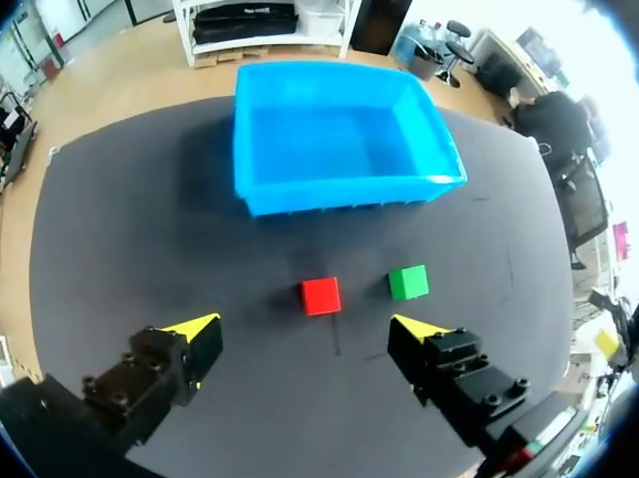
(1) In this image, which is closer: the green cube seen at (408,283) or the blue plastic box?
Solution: The green cube
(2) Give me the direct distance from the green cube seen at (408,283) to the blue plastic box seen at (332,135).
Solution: ~193mm
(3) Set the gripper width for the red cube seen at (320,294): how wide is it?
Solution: ~31mm
